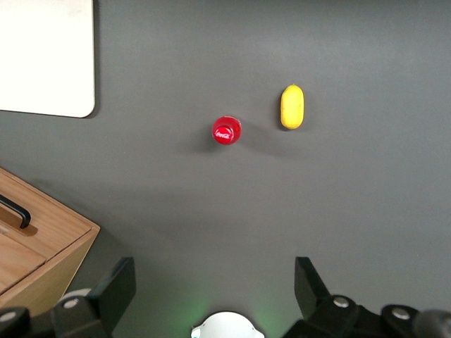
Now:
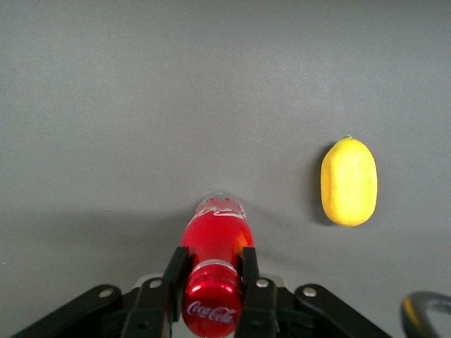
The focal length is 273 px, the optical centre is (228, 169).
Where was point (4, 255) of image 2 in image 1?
[125, 147]
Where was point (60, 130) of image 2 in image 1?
[148, 84]
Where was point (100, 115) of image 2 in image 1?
[168, 75]
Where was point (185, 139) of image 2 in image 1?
[212, 87]
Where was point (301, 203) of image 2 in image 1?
[271, 119]
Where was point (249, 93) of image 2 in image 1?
[244, 62]
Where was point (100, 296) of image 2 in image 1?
on the gripper
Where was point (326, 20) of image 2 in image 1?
[285, 20]
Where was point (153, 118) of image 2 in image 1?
[195, 76]
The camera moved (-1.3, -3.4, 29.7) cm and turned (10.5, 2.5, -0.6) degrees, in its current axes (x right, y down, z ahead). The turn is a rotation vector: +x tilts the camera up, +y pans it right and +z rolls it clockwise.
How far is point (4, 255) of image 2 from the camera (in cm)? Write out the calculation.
Same point in image 1: (125, 147)
Lens distortion: small
Without the rotation = (125, 147) rotated by (-10.5, -2.5, 0.6) degrees = (111, 196)
Shift in x = 111 - 4 = 107 px
Pixels from centre = 111 - 228 = -117 px
Depth = (focal length · move right - pixels from centre · move ahead) / shift = (273 · (-1.3) - (-117) · 29.7) / 107 = (-354.9 - (-3474.9)) / 107 = 3120 / 107 = 29.2 cm
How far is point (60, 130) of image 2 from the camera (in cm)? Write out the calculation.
Same point in image 1: (148, 84)
Lens distortion: small
Without the rotation = (148, 84) rotated by (-10.5, -2.5, 0.6) degrees = (139, 135)
Shift in x = 139 - 60 = 79 px
Pixels from centre = 139 - 228 = -89 px
Depth = (focal length · move right - pixels from centre · move ahead) / shift = (273 · (-1.3) - (-89) · 29.7) / 79 = (-354.9 - (-2643.3)) / 79 = 2288.4 / 79 = 29.0 cm
